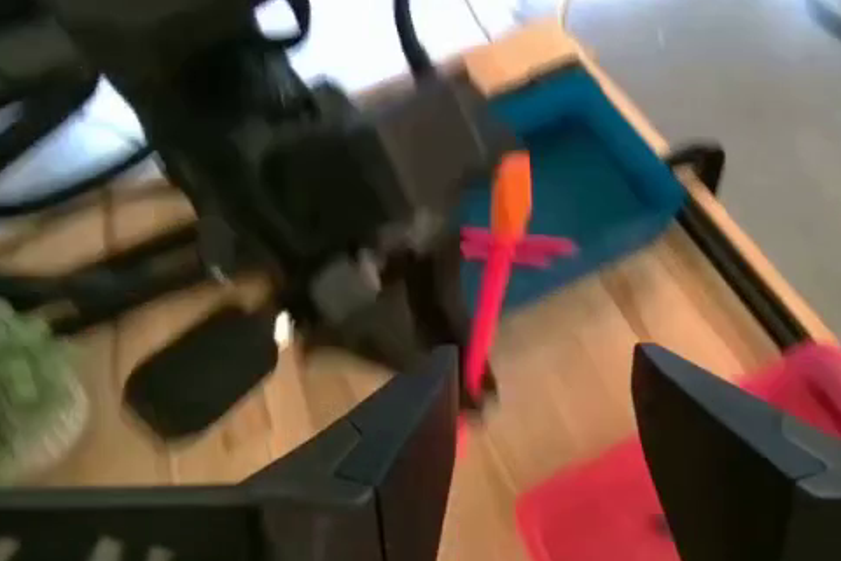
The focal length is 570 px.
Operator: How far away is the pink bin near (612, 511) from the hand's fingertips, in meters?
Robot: 0.352
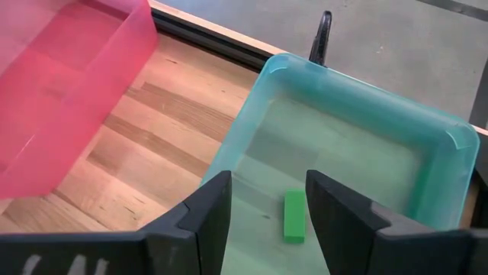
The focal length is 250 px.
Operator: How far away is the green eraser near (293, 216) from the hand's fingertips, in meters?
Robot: 0.150
